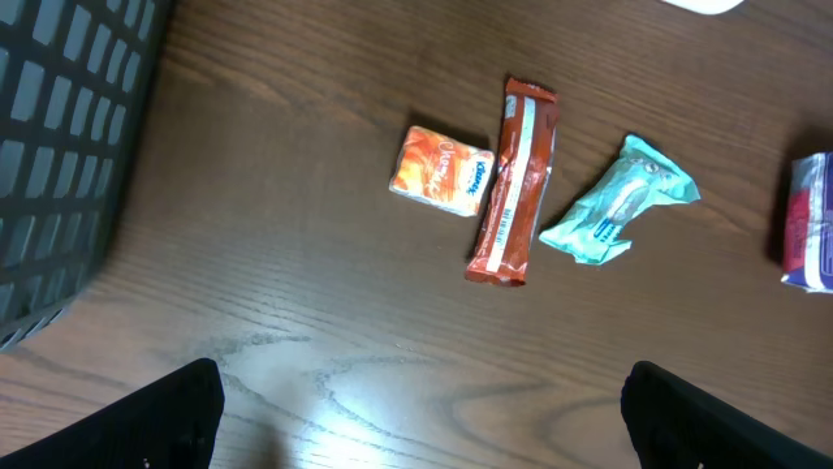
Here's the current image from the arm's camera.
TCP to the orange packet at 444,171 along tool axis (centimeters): 25
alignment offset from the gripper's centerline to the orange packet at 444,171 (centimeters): right: 2; down: 3
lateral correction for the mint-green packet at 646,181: right
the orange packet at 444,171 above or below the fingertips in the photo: above
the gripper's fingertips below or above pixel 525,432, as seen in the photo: above
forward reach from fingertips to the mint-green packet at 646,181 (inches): 10
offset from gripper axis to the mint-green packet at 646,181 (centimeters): right: 19; down: 4
